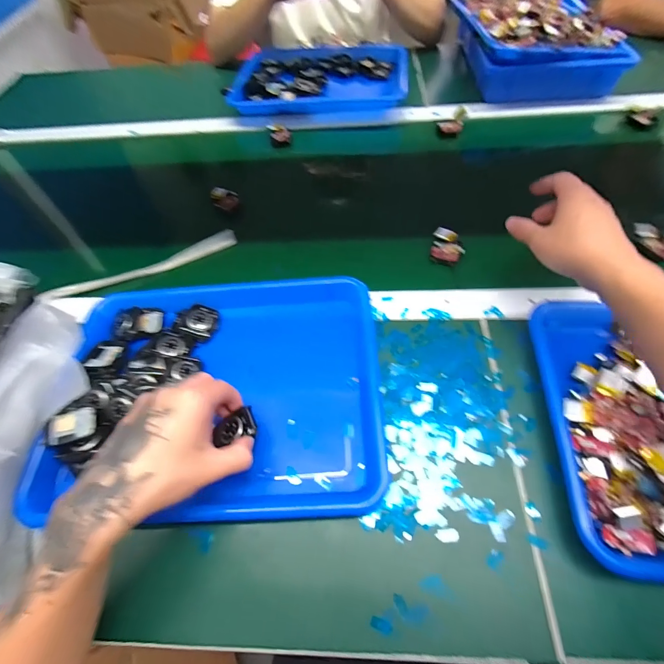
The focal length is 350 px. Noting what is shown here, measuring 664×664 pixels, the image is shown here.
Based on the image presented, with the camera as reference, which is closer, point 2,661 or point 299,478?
point 2,661

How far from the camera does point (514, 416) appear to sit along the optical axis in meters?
0.346

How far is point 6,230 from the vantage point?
2.504 feet

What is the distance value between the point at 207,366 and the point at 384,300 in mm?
223

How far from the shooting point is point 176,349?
0.391m

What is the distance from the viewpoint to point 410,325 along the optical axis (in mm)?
411

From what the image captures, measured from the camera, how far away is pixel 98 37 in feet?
4.762

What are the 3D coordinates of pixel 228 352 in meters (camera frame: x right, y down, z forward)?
(-0.121, 0.024, 0.411)

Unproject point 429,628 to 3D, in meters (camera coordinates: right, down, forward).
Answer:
(0.075, 0.229, 0.272)

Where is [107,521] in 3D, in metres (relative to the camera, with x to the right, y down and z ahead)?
(-0.141, 0.119, 0.219)

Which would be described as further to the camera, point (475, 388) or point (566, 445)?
point (475, 388)

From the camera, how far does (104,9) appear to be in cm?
141.0

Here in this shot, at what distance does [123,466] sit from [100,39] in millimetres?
1972

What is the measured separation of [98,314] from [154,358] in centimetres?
10.3

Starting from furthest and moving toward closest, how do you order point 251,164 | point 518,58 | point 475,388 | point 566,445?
point 251,164
point 518,58
point 475,388
point 566,445

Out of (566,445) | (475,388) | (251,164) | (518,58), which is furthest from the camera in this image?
(251,164)

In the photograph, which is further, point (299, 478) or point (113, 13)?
point (113, 13)

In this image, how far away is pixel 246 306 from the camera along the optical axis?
1.401 ft

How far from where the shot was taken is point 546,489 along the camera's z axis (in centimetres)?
31.8

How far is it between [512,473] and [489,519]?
0.047 metres

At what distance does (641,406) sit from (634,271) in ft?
0.424

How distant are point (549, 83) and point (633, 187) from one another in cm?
70.8

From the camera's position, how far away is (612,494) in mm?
294
